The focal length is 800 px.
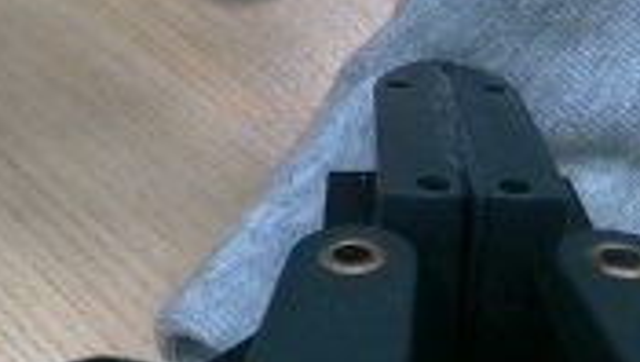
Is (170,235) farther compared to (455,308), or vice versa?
(170,235)

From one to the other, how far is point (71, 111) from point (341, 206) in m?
0.083

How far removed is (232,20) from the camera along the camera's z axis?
0.158 m

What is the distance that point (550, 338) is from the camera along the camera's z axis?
72 millimetres

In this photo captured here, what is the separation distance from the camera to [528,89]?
91mm

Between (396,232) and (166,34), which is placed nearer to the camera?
(396,232)

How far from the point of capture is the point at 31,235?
5.41 inches

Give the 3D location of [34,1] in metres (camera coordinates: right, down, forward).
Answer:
(-0.060, -0.038, 0.169)

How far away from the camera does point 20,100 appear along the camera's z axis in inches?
6.07

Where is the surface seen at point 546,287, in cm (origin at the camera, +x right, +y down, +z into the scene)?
(2.0, 0.9, 7.1)

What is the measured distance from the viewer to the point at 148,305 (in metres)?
0.127

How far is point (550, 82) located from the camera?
0.091 m

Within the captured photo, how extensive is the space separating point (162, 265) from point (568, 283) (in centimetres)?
7.9

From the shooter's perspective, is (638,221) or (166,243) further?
(166,243)

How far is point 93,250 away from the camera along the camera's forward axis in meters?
0.134

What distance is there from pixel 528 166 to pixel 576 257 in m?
0.011

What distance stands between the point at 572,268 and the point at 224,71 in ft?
0.317

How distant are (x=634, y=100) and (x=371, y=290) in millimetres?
45

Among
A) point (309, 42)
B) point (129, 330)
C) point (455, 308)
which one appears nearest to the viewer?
point (455, 308)

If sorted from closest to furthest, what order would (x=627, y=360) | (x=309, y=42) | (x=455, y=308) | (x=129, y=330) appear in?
(x=627, y=360), (x=455, y=308), (x=129, y=330), (x=309, y=42)

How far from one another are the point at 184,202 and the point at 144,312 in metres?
0.020

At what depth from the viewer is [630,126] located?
0.297 ft

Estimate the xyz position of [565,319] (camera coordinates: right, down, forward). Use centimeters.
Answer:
(2.1, 1.2, 6.7)
